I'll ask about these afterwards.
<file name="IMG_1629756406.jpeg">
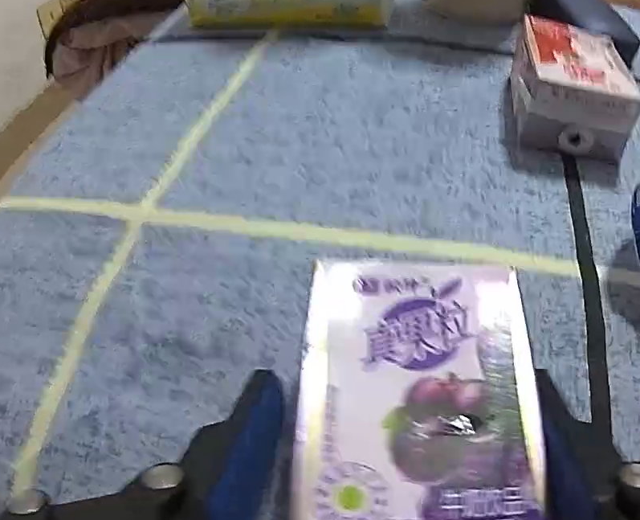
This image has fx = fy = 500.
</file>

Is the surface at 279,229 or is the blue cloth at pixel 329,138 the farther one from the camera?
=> The blue cloth at pixel 329,138.
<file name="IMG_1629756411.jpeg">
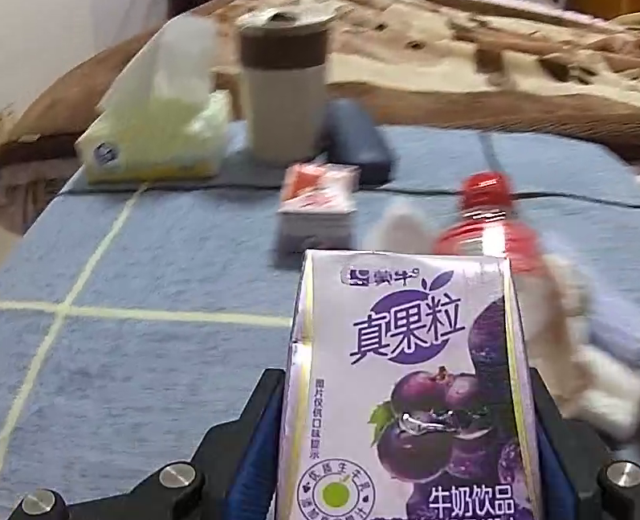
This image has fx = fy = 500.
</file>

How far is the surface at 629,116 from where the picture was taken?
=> 59.2 centimeters.
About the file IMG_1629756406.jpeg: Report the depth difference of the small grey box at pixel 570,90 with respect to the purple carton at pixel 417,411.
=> 7.8 centimeters.
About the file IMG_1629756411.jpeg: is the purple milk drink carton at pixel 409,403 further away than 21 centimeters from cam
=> No.
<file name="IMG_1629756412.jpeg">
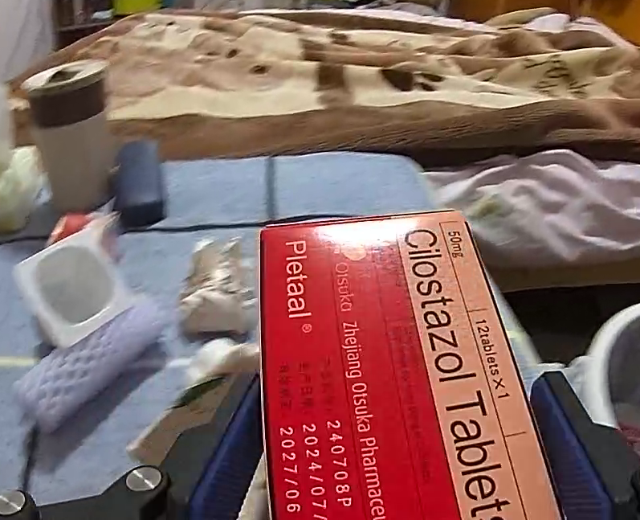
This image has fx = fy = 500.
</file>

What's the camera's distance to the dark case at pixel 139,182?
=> 45.6 centimeters.
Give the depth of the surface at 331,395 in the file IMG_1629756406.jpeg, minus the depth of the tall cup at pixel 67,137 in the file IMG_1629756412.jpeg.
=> -31.0 centimeters.
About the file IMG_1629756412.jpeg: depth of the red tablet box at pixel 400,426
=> 10.1 centimeters.
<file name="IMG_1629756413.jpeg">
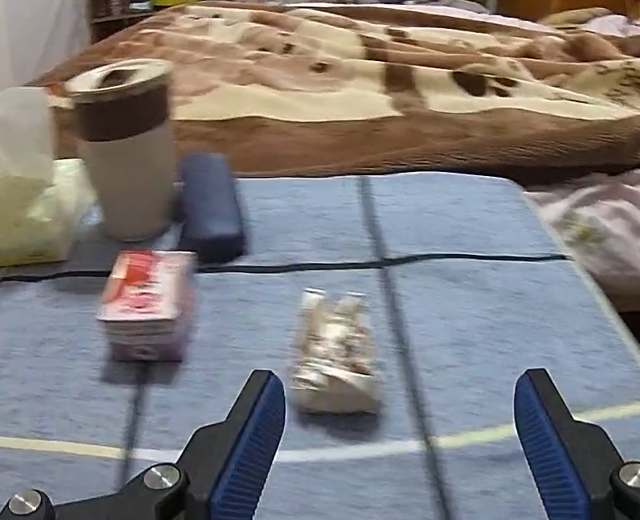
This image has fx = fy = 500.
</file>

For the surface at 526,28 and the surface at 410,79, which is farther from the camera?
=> The surface at 526,28.
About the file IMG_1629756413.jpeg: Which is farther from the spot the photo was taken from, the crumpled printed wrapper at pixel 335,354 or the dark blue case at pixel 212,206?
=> The dark blue case.
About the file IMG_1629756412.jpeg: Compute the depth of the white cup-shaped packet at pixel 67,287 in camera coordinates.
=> 28.1 centimeters.
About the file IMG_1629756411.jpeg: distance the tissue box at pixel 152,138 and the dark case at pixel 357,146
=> 18.5 centimeters.
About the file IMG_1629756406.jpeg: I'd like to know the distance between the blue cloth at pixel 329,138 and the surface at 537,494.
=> 16.5 centimeters.
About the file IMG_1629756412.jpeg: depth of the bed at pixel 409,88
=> 94.5 centimeters.
